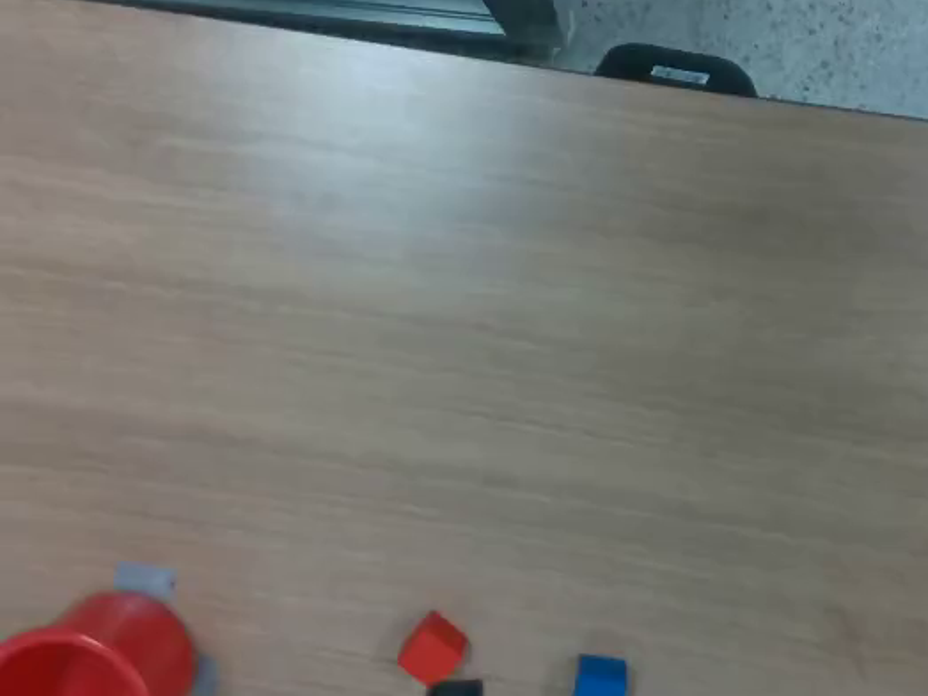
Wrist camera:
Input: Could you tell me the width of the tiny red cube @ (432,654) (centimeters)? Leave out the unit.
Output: 2.8
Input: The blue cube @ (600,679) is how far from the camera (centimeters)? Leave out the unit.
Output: 57.0
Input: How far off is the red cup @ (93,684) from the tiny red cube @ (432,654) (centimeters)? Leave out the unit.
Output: 19.3
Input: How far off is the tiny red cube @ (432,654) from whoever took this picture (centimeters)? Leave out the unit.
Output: 56.9
